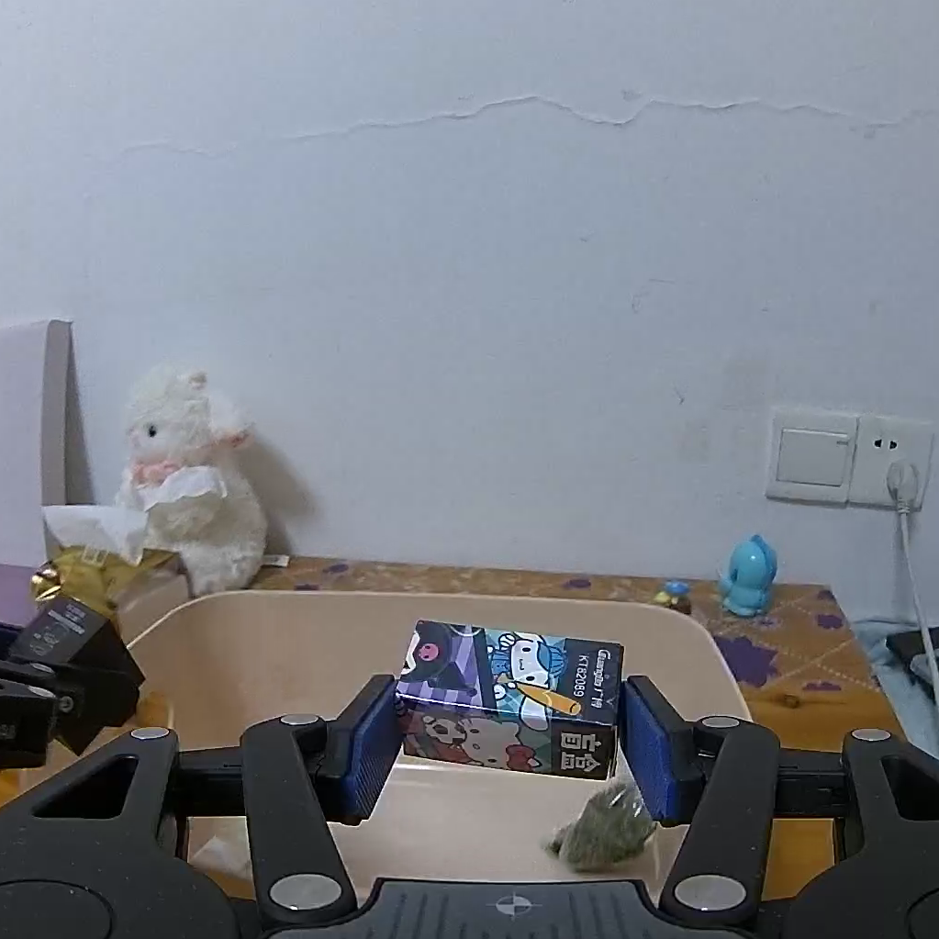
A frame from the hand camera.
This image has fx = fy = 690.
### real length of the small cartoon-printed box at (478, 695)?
44 mm

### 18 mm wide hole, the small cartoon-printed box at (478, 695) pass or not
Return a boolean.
false

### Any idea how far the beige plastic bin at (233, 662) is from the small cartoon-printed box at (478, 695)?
310 mm

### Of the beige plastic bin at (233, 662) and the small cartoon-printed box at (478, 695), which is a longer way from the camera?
the beige plastic bin

